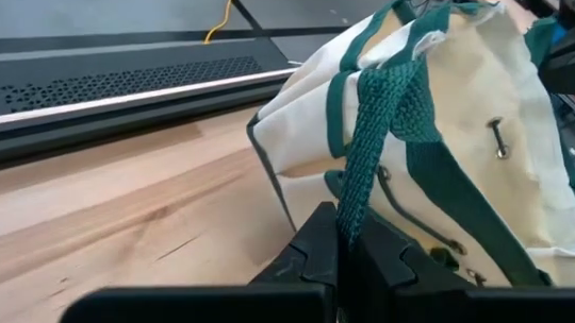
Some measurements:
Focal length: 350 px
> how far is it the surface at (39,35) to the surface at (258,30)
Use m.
1.106 metres
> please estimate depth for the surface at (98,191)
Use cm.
23.2 centimetres
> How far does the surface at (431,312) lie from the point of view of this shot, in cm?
4.2 centimetres
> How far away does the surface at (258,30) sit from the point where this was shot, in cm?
207.8 centimetres
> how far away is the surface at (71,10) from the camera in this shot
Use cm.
146.9 centimetres
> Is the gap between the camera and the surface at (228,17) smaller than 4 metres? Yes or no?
Yes
